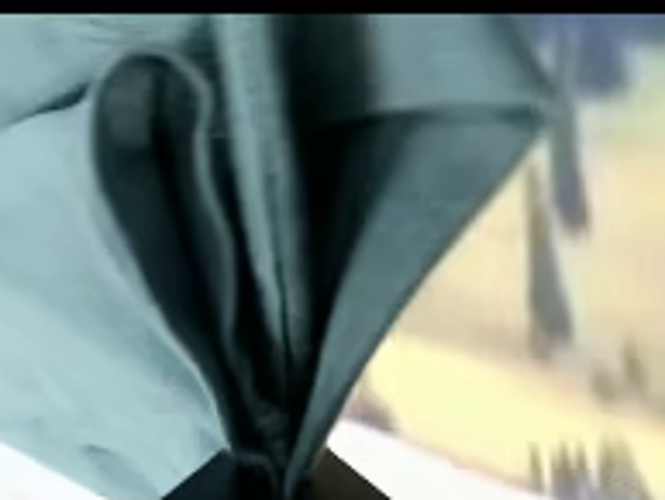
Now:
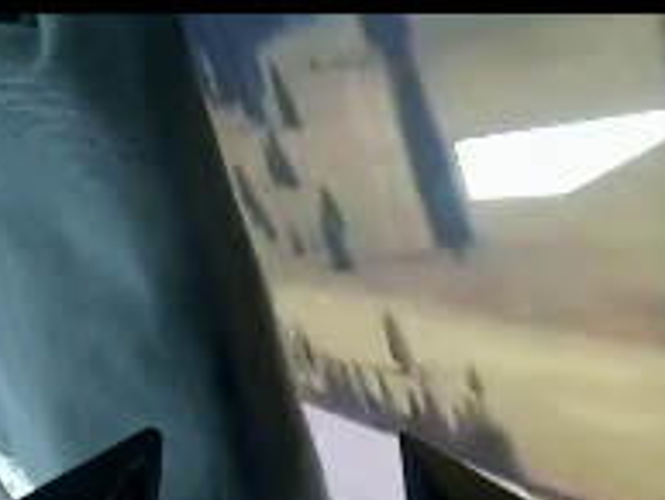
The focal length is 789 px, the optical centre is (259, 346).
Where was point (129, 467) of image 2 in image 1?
on the gripper
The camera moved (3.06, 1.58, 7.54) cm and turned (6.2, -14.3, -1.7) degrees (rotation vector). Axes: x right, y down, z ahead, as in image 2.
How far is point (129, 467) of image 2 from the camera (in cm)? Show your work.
Same point in image 1: it moves with the camera, so can't triangulate
Depth by eye ≈ 16.9 cm
